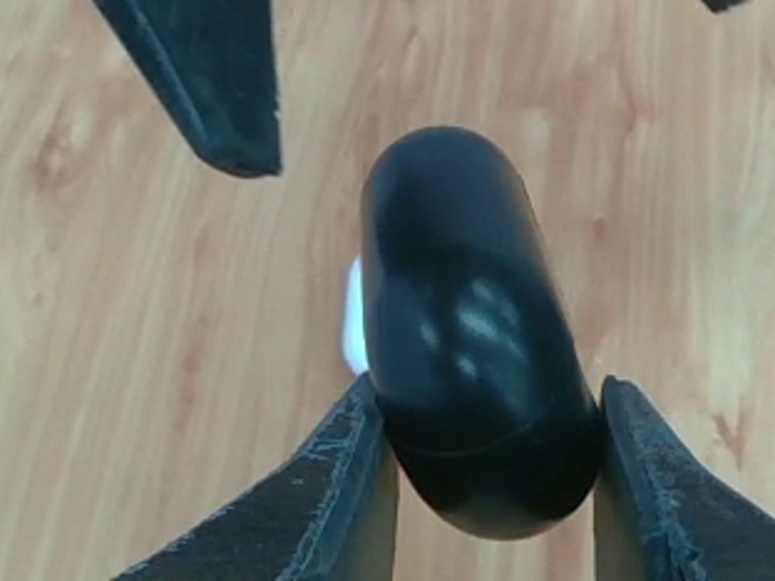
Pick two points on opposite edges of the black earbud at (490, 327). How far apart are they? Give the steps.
Physical span ≈ 2.2 cm
Opposite edges: (370, 366), (559, 305)
Apparent span = √((559 - 370)² + (366 - 305)²) = 199 px
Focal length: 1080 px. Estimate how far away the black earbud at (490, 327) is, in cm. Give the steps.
Distance = focal length × physical span / apparent span = 1080 × 2.2 / 199 = 11.9 cm
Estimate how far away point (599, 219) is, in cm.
47.9
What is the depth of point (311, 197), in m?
0.518
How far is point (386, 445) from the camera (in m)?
0.119
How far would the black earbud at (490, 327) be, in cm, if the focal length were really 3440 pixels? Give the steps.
Distance = focal length × physical span / apparent span = 3440 × 2.2 / 199 = 38.0 cm
